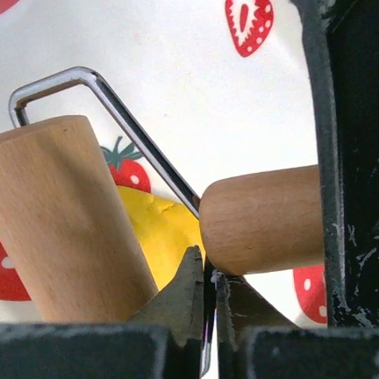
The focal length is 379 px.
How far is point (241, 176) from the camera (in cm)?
10.6
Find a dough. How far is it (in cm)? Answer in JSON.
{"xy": [162, 233], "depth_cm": 16.9}
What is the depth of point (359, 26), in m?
0.060
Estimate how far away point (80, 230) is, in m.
0.113
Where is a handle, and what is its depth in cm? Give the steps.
Location: (264, 219)
Edges: (256, 173), (269, 272)
Size in pixels = sqrt((269 - 256)^2 + (272 - 173)^2) = 100 px
True size: about 2.8 cm
Depth = focal length * true size / size in pixels = 379 * 2.8 / 100 = 10.6 cm
